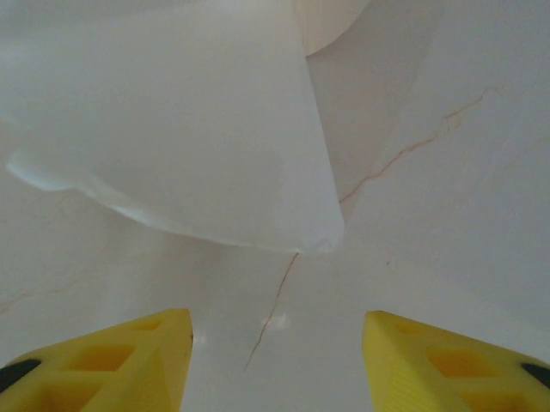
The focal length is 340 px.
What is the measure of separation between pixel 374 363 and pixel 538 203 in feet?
0.568

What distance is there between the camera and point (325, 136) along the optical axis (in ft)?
0.497

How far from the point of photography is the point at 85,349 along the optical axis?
0.227 ft

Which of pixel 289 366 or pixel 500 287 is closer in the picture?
pixel 289 366

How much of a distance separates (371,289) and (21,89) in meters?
0.171

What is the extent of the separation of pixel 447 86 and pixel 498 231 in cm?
8.7

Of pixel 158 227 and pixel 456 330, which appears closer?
pixel 158 227

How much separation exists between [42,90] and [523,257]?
0.254 meters

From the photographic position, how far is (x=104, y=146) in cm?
13.0

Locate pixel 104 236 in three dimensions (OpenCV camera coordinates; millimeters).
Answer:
(-67, 12, 132)

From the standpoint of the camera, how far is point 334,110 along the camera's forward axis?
0.494 feet

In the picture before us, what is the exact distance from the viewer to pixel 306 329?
6.46 inches

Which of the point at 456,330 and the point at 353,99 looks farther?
the point at 456,330

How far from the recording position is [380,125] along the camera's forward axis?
0.519 feet

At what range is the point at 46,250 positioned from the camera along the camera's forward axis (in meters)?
0.127

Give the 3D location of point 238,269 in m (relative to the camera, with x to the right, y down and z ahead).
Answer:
(-0.015, 0.028, 0.150)

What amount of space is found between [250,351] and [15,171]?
121mm

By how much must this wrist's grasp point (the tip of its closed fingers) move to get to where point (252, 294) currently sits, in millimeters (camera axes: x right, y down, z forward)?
(-11, 7, 60)

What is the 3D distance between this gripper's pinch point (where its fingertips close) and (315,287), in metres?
0.071

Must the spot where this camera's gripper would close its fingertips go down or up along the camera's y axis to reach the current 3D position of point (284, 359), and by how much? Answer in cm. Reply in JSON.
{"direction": "down", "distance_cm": 4.1}

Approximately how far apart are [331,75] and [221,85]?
0.049m

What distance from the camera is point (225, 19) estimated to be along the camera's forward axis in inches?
5.12

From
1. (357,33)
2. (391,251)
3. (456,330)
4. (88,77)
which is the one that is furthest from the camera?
(456,330)

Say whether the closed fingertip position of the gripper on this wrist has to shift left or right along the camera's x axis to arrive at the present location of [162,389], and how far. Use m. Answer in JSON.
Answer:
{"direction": "left", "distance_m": 0.025}

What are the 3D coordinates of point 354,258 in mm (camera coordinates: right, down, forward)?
(40, 26, 166)

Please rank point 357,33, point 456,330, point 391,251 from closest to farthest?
point 357,33 < point 391,251 < point 456,330

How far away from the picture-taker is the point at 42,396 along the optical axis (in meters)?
0.057
